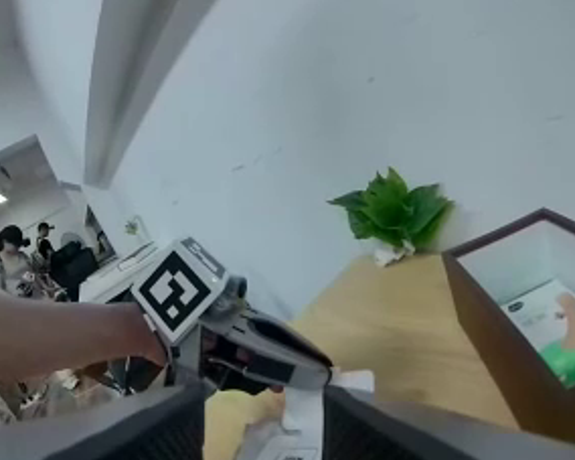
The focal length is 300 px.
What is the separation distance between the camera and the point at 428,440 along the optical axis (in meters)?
0.066

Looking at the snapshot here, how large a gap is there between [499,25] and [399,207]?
0.286 meters

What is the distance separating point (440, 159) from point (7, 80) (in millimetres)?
3488

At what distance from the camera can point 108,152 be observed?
179.8 centimetres

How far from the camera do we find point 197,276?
24.5 centimetres

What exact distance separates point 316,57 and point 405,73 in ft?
0.520

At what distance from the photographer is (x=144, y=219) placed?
1951 millimetres

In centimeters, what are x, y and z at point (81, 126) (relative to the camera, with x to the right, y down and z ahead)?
(-105.5, -54.8, 134.1)

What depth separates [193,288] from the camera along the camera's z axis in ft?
0.800

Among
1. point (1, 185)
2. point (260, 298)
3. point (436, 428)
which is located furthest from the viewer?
point (1, 185)

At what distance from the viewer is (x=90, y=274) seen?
9.257 feet

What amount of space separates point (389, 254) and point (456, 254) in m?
0.214

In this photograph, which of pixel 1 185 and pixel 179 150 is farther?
pixel 1 185

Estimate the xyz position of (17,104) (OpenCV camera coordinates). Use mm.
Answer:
(-2462, -1194, 2095)

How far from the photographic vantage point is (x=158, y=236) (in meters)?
1.874

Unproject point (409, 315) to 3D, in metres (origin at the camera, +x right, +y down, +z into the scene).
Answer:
(0.164, 0.112, 0.388)

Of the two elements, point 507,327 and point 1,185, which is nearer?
point 507,327

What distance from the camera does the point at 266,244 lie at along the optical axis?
0.916 metres

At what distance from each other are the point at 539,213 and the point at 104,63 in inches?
44.11

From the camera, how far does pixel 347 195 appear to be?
0.569 m

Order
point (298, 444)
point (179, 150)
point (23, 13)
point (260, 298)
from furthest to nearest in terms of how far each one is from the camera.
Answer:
point (23, 13)
point (260, 298)
point (179, 150)
point (298, 444)

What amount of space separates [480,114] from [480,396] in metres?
0.326

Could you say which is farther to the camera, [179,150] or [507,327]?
[179,150]
